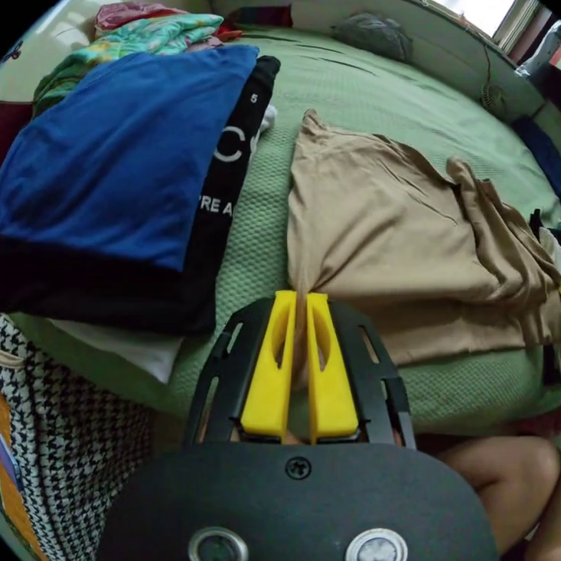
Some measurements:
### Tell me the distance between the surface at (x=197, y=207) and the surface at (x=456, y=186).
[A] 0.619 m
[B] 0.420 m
B

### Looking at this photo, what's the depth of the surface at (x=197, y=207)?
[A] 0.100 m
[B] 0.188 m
B

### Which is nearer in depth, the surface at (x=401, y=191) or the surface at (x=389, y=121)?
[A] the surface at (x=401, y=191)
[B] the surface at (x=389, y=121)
A

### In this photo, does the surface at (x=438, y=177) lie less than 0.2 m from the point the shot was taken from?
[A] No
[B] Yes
A

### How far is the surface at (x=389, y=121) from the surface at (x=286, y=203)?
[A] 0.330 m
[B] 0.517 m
A

